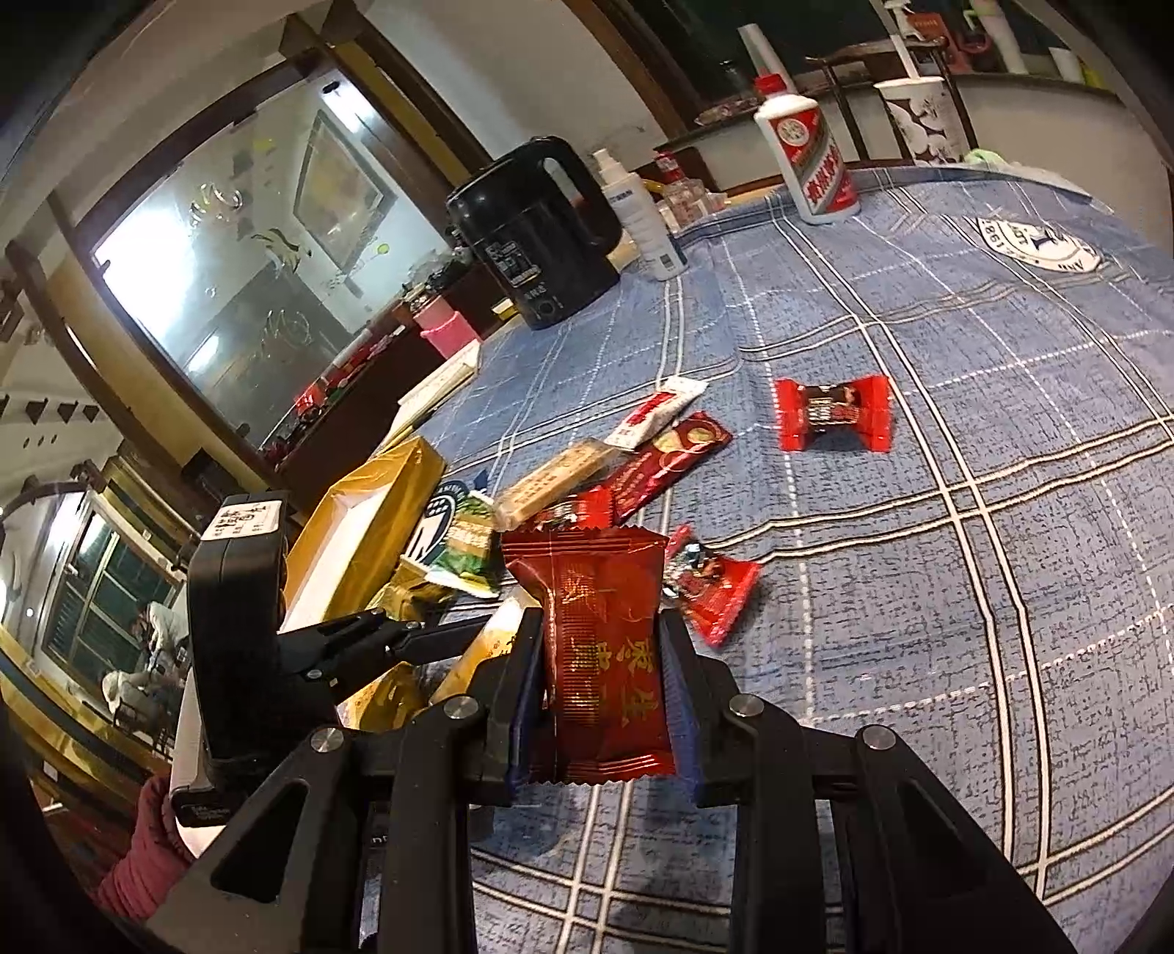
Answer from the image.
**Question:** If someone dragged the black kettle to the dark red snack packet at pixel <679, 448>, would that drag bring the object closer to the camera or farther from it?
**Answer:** Closer

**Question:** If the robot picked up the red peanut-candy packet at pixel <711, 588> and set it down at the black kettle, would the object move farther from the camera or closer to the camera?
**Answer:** Farther

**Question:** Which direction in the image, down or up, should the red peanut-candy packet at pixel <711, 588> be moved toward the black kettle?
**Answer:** Up

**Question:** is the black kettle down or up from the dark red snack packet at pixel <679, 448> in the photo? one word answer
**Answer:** Up

